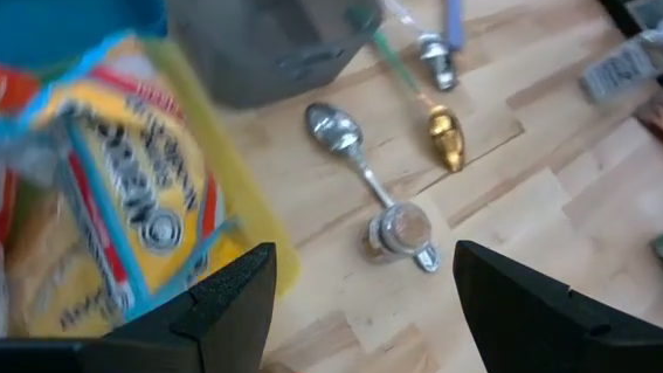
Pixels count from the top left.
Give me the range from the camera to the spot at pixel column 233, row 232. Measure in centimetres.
25.9
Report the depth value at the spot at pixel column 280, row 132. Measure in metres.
0.320
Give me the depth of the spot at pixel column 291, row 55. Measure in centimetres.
27.0
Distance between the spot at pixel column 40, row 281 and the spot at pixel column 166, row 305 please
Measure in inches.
7.0
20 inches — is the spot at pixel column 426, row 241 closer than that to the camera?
Yes
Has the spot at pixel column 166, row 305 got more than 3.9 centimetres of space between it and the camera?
Yes
